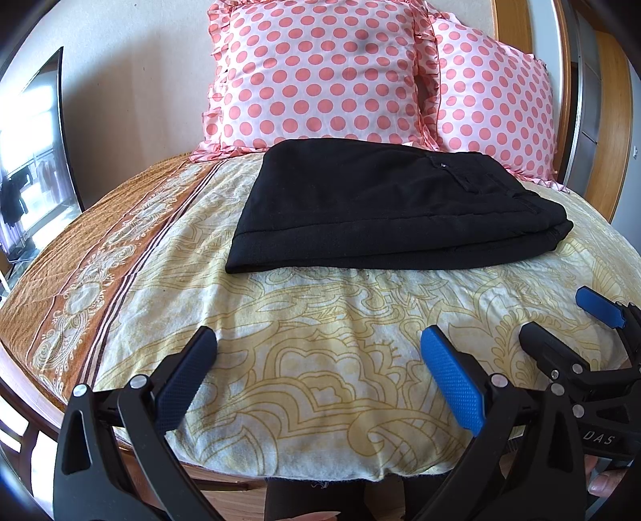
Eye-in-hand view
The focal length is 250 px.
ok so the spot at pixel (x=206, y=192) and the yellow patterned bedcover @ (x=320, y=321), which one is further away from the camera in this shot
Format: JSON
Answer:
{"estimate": "spot at pixel (x=206, y=192)"}
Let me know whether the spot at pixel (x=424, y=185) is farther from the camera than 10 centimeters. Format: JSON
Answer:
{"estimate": true}
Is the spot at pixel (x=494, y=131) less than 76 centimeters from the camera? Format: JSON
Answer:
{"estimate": true}
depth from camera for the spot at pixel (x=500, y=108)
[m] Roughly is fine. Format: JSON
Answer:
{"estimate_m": 0.35}
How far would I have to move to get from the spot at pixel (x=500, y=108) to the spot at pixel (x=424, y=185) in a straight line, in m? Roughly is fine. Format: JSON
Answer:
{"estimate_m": 0.42}
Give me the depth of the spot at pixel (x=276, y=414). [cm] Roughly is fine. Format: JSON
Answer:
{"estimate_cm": 8}
